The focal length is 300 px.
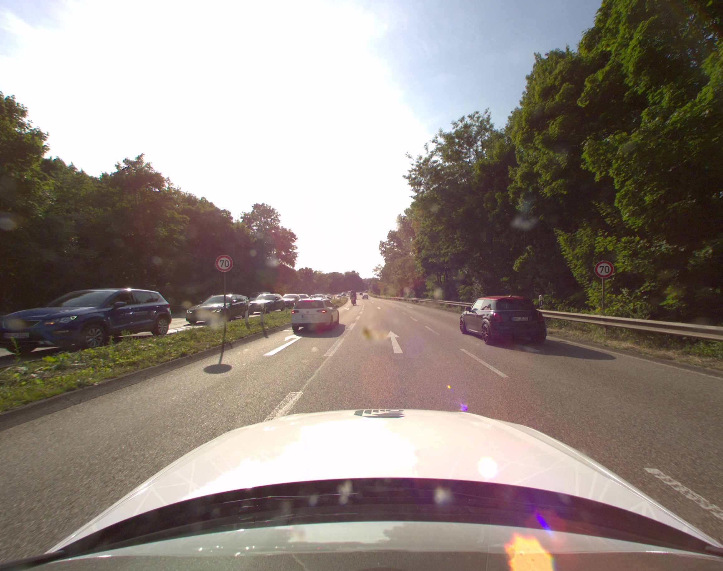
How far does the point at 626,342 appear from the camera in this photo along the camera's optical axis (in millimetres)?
8171

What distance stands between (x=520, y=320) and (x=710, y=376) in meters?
3.42

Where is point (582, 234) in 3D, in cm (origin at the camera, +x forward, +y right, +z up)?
(1307, 983, 225)

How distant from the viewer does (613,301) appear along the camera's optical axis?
11.4m

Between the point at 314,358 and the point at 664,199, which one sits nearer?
the point at 314,358

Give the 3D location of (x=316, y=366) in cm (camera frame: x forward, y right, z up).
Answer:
(668, -98, -177)

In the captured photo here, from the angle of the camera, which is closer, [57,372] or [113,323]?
[57,372]

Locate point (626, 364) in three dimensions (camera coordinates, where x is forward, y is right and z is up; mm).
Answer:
(5918, 5456, -1612)

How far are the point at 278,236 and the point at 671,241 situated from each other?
62.5 metres

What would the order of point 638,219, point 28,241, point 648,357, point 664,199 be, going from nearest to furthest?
1. point 648,357
2. point 638,219
3. point 664,199
4. point 28,241

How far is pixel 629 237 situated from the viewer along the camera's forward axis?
33.3 feet

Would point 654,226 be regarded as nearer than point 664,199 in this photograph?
Yes

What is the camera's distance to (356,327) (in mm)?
14599

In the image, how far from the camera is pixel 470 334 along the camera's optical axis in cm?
1045

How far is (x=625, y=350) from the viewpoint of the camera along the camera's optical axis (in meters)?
7.36

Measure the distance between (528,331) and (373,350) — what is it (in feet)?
12.9

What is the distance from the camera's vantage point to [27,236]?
1679 cm

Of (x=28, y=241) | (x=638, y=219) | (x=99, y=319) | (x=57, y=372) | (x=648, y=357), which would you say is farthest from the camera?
(x=28, y=241)

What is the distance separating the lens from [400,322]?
638 inches

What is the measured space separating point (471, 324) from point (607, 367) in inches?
186

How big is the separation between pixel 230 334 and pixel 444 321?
10.7 m

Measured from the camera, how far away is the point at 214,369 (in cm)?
665

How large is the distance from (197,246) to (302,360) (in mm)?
41178
